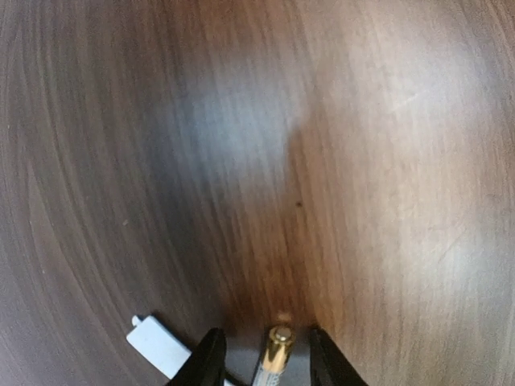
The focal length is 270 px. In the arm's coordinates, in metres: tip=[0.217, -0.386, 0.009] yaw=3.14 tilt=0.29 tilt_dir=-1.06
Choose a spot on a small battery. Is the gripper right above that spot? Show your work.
Small battery: pixel (282, 335)
Spot straight below the gripper: (267, 341)
Offset right in the picture ≈ 0.006 m
Offset up in the picture ≈ 0.004 m
Picture right, in the arm's axes = (cos(yaw), sin(yaw)) = (cos(3.14), sin(3.14)) = (-1.000, 0.002)
Picture up, in the arm's axes = (-sin(yaw), cos(yaw)) = (-0.002, -1.000)
Move = offset right × picture right + offset up × picture up = 0.006 × (-1.000, 0.002) + 0.004 × (-0.002, -1.000) = (-0.006, -0.004) m
Target = tip + move = (0.217, -0.386) + (-0.006, -0.004) = (0.211, -0.390) m
Length of the move = √((-0.006)² + (-0.004)²) = 0.007 m
Lined up (within 0.02 m)? 0.007 < 0.02, so yes
